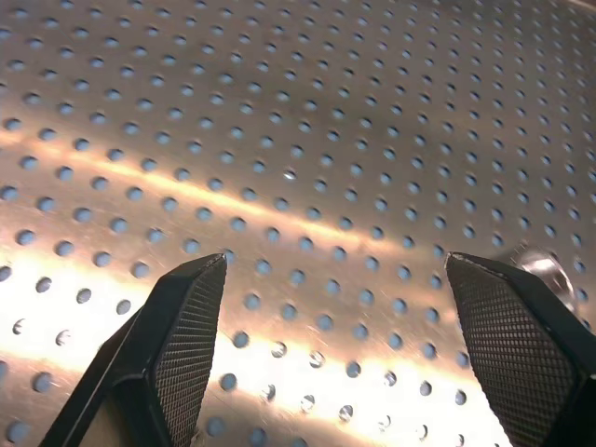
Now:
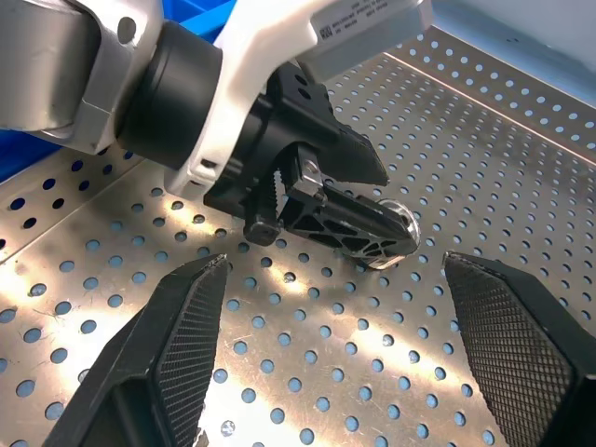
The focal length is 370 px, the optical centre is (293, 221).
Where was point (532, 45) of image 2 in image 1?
out of view
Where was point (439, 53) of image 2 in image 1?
out of view
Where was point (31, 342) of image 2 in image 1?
out of view
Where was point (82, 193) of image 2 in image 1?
out of view
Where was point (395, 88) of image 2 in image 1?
out of view
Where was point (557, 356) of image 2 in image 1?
on the gripper
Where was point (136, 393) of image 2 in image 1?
on the gripper
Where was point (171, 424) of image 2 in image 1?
on the gripper
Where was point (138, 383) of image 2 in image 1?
on the gripper
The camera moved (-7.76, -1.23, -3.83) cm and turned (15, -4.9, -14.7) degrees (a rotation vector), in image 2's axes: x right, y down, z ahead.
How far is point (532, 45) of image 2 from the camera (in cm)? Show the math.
In image 1: out of view, so can't triangulate
Depth ~ 44.9 cm
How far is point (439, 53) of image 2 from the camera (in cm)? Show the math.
In image 1: out of view, so can't triangulate
Depth ~ 37.0 cm
